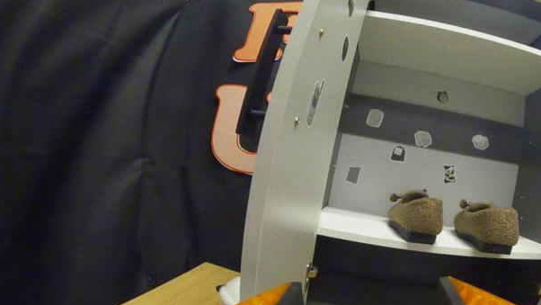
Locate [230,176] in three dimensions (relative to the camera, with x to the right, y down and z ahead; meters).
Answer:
(-0.143, 0.094, 1.004)

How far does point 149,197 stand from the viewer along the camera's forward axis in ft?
3.208

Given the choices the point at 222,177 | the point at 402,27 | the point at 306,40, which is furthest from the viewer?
the point at 222,177

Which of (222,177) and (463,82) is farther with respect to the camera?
(222,177)

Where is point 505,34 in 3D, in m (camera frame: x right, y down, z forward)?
(0.571, -0.364, 0.497)

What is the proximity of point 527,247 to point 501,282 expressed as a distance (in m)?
0.216

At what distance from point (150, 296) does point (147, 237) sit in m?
0.351

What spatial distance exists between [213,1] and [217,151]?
2.301 feet

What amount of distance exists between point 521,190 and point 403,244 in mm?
414

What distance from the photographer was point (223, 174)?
101.3cm

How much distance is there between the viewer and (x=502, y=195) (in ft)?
1.830

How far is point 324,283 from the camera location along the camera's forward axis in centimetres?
60.3

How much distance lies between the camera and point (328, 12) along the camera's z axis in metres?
0.257

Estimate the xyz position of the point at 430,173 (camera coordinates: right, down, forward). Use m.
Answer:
(0.392, 0.060, 0.627)

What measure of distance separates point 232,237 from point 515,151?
97.2cm

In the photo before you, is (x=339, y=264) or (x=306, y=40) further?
(x=339, y=264)

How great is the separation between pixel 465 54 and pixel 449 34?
0.302 ft

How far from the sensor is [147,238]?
0.981 m

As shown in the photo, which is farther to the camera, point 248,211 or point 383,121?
point 383,121

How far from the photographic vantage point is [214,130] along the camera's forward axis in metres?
1.003

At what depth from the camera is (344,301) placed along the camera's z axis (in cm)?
52.3

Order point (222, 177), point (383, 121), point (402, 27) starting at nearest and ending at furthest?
1. point (402, 27)
2. point (383, 121)
3. point (222, 177)

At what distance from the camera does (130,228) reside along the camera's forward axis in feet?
3.021
